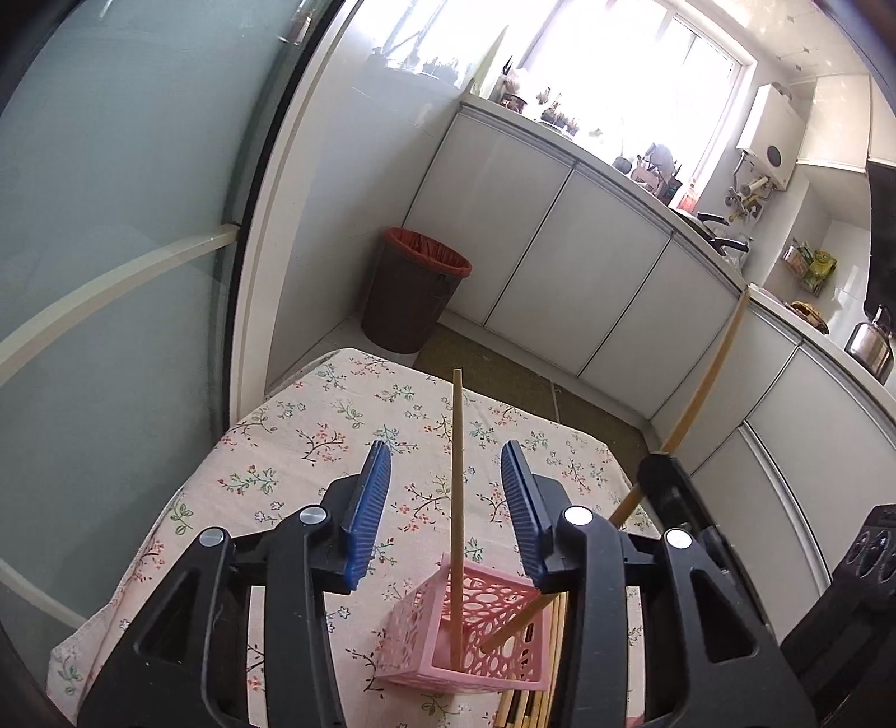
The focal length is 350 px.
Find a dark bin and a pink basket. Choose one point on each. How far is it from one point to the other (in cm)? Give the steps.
Dark bin: at (418, 274), depth ≈ 84.8 cm
Pink basket: at (415, 653), depth ≈ 12.8 cm
Offset across the image ≈ 38.1 cm
Depth offset = 84.8 - 12.8 = 72.0 cm
Total distance = sqrt(offset across the image^2 + depth offset^2) = sqrt(38.1^2 + 72.0^2) = 81.5 cm
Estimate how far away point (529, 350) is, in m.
1.216
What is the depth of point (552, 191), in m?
0.933
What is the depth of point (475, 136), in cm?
89.0
